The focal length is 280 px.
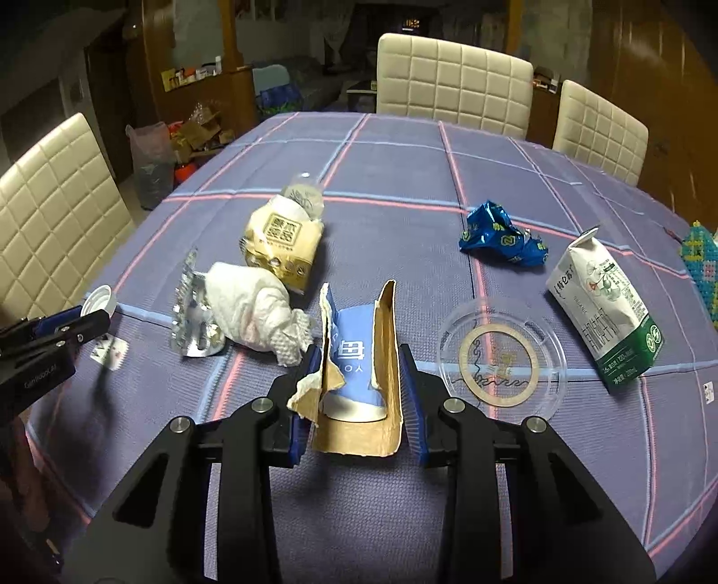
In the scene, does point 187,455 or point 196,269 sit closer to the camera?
point 187,455

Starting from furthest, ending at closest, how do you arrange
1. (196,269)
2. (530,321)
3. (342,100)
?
(342,100) > (196,269) > (530,321)

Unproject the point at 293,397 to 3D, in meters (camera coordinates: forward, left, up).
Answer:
(0.080, 0.020, -0.034)

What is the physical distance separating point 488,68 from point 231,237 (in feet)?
2.221

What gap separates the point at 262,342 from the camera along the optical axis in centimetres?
13.6

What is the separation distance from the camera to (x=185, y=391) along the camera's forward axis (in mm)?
133

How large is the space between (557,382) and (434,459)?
0.130m

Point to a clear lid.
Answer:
(498, 354)

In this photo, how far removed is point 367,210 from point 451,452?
0.715 ft

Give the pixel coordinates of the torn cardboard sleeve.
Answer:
[359, 359]

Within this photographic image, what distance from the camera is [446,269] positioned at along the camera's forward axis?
0.198 m

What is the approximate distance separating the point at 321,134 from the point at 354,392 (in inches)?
16.17

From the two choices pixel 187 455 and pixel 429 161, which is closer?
pixel 187 455

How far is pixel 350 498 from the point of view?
0.102m

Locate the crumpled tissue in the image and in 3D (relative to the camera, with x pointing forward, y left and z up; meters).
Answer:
(255,309), at (0.133, 0.052, -0.011)

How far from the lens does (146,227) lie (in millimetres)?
246

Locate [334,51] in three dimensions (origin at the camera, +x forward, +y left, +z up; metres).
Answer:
(4.012, 0.472, 4.724)

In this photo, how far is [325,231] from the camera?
8.90 inches

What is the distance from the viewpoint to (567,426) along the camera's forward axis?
11.5cm

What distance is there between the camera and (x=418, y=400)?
0.265ft
